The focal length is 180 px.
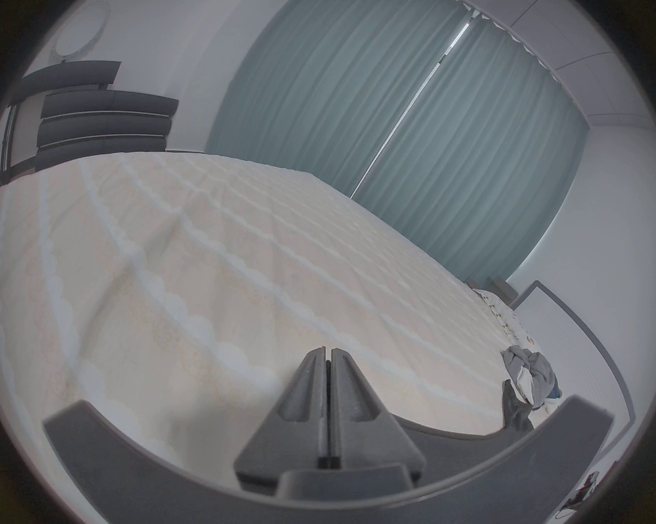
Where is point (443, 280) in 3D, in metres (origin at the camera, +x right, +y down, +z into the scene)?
(0.497, 0.080, 0.673)

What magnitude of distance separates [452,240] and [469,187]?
461 millimetres

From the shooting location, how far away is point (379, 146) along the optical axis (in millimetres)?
1167

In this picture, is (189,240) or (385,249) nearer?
(189,240)

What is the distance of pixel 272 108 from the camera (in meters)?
1.207

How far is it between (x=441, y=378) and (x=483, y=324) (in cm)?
56.5

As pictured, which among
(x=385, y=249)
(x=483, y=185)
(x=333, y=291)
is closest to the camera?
(x=333, y=291)

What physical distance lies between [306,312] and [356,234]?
0.346 metres

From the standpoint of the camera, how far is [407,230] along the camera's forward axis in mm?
1378

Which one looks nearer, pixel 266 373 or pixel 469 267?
pixel 266 373

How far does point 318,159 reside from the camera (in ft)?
4.368

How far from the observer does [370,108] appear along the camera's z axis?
1048mm

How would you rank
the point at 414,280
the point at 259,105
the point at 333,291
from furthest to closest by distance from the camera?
the point at 259,105
the point at 414,280
the point at 333,291

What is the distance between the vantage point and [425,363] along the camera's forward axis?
20.0cm

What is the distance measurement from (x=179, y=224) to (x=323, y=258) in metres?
0.202

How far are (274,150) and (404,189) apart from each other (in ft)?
3.803

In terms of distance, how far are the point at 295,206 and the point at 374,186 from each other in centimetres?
112.4

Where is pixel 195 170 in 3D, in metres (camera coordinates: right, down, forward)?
(-0.271, -0.188, 0.288)

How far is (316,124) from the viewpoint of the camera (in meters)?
1.204

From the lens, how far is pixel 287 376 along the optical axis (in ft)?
0.371

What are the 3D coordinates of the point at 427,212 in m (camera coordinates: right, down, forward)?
(0.805, -0.400, 1.276)

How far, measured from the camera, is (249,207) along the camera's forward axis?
0.283m

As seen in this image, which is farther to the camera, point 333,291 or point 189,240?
point 333,291
